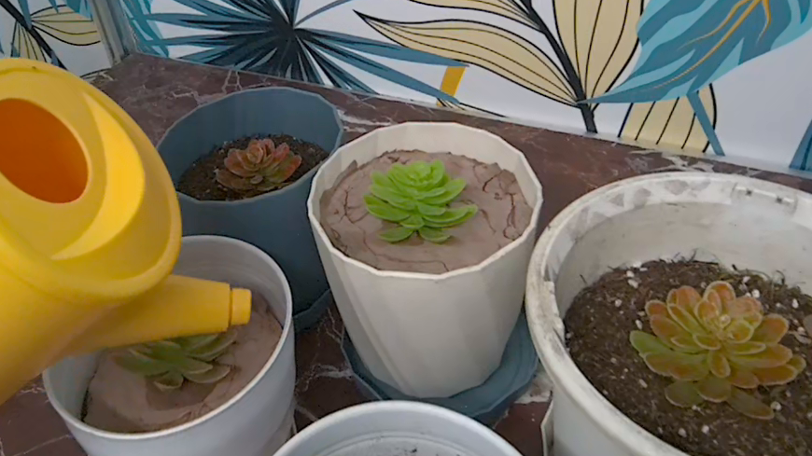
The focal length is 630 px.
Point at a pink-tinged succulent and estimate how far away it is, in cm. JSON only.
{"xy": [717, 347], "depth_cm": 27.6}
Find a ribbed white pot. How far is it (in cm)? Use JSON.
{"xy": [730, 219], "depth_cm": 32.3}
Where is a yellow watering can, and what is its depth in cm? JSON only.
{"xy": [7, 254], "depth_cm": 18.8}
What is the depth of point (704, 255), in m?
0.337
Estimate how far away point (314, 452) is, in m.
0.276
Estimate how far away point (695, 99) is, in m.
0.570
